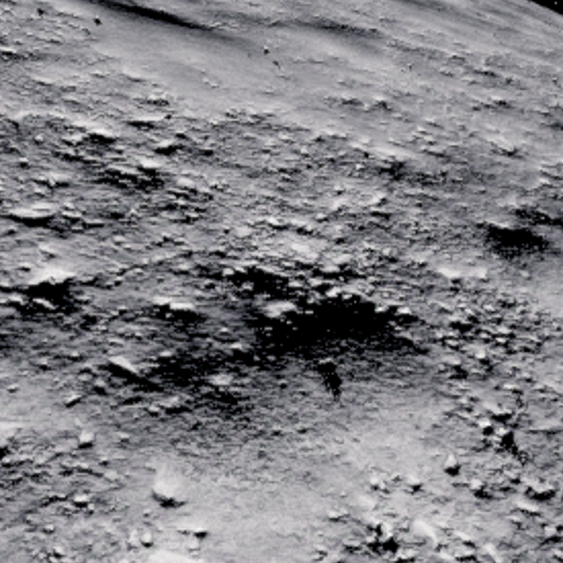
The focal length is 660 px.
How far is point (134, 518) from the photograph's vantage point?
54.0 inches

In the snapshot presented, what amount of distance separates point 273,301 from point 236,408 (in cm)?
51

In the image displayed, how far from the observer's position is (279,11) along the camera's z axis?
17.7ft

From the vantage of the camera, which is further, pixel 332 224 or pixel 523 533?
pixel 332 224

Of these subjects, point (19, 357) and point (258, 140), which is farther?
point (258, 140)

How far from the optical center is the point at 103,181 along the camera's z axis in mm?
2435

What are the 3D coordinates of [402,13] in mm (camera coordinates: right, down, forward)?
(1213, -2749, 6779)

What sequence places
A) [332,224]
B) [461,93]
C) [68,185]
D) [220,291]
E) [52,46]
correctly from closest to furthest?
[220,291] < [68,185] < [332,224] < [52,46] < [461,93]

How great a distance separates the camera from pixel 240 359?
6.13 feet

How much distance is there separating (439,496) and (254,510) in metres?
0.50

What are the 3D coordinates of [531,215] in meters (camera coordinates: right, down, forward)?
(1.23, -0.33, 3.34)

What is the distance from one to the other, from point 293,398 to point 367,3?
5.89m

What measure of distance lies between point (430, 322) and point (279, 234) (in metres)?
0.64

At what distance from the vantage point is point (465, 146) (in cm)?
393

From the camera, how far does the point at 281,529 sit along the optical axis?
4.80ft

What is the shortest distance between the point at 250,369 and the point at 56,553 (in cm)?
74

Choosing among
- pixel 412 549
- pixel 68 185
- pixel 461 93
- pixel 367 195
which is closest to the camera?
pixel 412 549

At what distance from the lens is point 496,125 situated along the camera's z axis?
14.6 ft

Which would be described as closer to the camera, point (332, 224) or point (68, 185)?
point (68, 185)

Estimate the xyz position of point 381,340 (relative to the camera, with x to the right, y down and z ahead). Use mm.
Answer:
(316, 189, 2135)

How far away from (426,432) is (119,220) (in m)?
1.23

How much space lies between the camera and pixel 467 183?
345 centimetres

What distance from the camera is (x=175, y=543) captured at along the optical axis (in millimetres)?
1357
